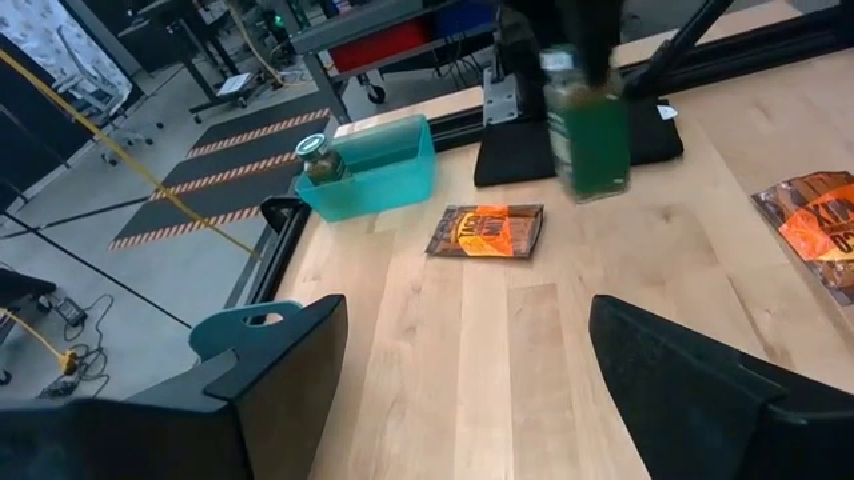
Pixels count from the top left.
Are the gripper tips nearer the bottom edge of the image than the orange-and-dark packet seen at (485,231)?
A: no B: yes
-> B
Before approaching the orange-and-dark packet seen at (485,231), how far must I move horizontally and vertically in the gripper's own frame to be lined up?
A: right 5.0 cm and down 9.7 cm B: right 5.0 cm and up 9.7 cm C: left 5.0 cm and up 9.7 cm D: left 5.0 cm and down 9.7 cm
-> A
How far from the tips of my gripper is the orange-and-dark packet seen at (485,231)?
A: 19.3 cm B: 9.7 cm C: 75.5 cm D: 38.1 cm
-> D
